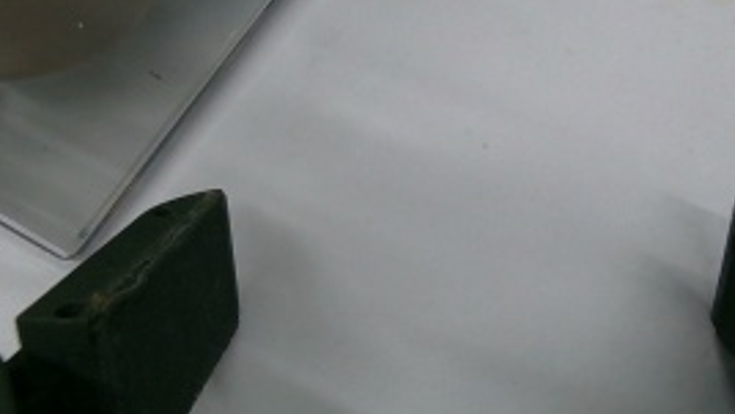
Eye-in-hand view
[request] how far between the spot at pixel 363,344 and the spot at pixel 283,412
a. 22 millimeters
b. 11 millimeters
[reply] a
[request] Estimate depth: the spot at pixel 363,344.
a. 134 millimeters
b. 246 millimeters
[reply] a
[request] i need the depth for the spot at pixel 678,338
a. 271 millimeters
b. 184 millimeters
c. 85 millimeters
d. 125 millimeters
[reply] d
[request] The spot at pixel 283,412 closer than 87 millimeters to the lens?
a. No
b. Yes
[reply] a
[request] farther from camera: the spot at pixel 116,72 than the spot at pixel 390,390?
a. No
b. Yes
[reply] b
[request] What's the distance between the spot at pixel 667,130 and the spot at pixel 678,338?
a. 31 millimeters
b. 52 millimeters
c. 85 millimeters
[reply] b
